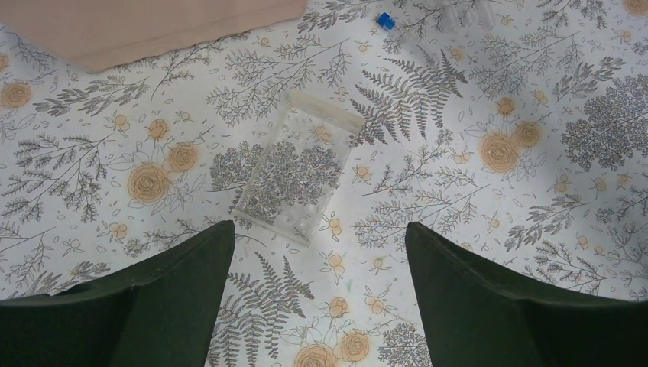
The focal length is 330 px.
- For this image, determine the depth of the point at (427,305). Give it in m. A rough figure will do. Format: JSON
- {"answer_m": 0.12}
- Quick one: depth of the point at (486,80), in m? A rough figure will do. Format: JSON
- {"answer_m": 0.37}
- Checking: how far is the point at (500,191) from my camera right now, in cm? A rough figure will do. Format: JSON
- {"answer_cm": 35}
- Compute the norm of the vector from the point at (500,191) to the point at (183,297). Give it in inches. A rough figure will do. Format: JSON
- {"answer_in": 14}
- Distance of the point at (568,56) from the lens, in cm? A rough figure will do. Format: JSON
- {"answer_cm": 39}
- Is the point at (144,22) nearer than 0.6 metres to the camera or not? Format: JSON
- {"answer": true}
